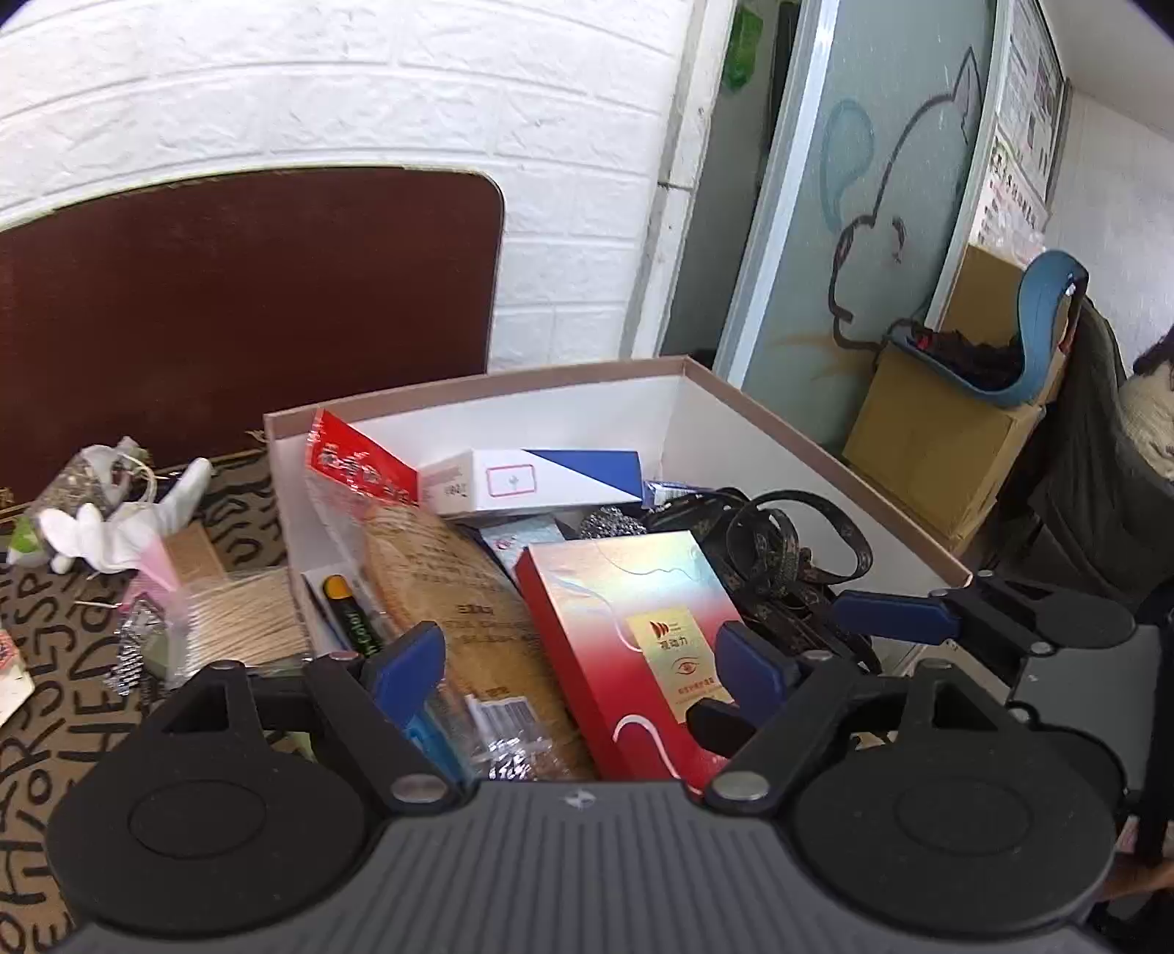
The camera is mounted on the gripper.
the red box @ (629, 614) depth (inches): 9.0
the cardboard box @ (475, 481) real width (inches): 1.3
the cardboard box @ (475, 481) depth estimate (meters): 0.266
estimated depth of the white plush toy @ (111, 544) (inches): 9.5
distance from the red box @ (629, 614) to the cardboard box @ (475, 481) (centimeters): 10.0
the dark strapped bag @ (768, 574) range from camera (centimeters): 27.4
